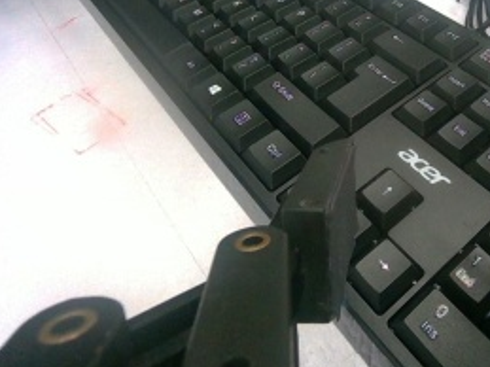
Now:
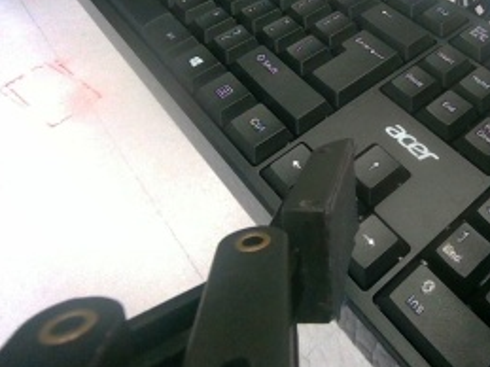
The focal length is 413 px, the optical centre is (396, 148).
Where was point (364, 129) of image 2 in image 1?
[377, 154]
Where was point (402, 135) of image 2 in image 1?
[414, 159]
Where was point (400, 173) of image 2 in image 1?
[412, 197]
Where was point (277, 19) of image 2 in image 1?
[292, 46]
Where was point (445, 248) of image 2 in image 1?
[458, 273]
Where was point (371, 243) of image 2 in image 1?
[385, 267]
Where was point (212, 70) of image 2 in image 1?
[230, 98]
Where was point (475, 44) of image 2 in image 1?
[485, 67]
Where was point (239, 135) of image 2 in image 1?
[256, 161]
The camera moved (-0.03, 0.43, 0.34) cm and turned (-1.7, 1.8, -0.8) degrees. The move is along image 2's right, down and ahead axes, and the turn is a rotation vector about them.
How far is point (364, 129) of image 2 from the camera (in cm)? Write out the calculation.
Same point in image 1: (377, 154)
Lens distortion: small
With the camera's turn undone = (377, 154) rotated by (1.7, -1.8, 0.8) degrees = (364, 141)
Shift in y = 141 - 129 = 12 px
Pixels from centre = 141 - 148 = -7 px
Depth = (focal length × move down - pixels from centre × move ahead) / shift = (413 × 0.43 - (-7) × 0.34) / 12 = (177.59 - (-2.38)) / 12 = 179.97 / 12 = 15.0 cm
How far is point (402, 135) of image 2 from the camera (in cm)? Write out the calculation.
Same point in image 1: (414, 159)
Lens distortion: small
With the camera's turn undone = (414, 159) rotated by (1.7, -1.8, 0.8) degrees = (401, 147)
Shift in y = 147 - 135 = 12 px
Pixels from centre = 147 - 148 = -1 px
Depth = (focal length × move down - pixels from centre × move ahead) / shift = (413 × 0.43 - (-1) × 0.34) / 12 = (177.59 - (-0.34)) / 12 = 177.93 / 12 = 14.8 cm
